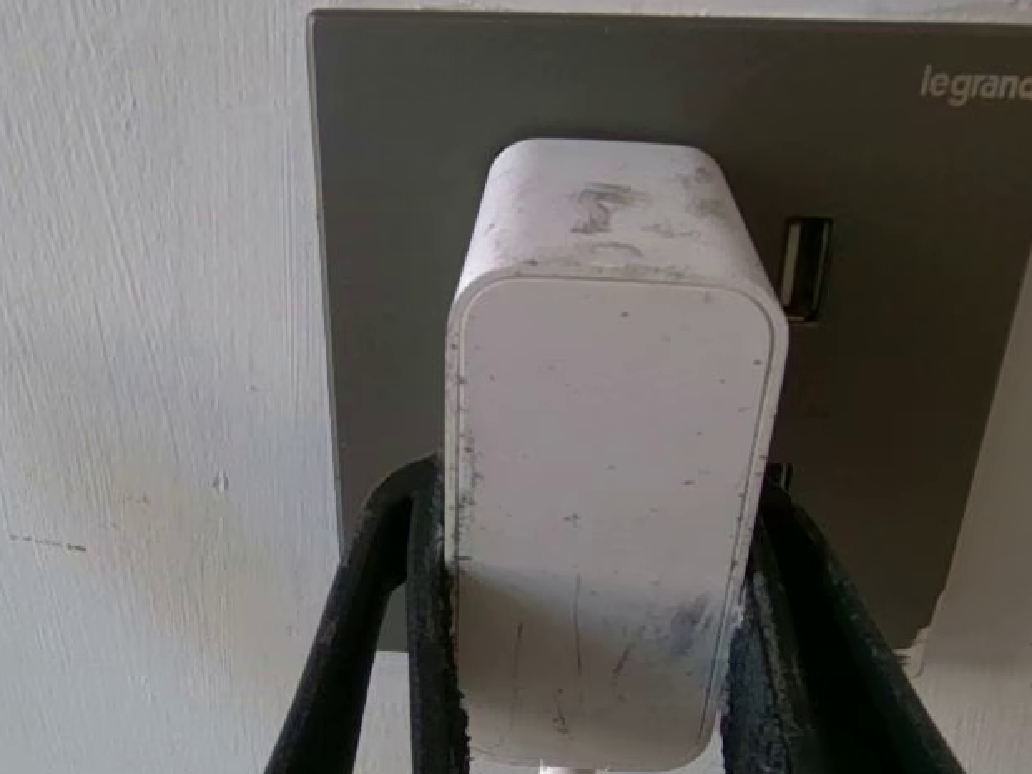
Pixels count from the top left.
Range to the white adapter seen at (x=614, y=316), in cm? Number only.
9.8

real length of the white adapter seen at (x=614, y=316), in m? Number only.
0.073

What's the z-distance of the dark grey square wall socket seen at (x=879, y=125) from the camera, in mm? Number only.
131

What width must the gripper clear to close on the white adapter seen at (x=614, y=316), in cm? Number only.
3.1

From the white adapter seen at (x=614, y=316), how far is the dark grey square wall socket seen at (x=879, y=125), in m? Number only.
0.058

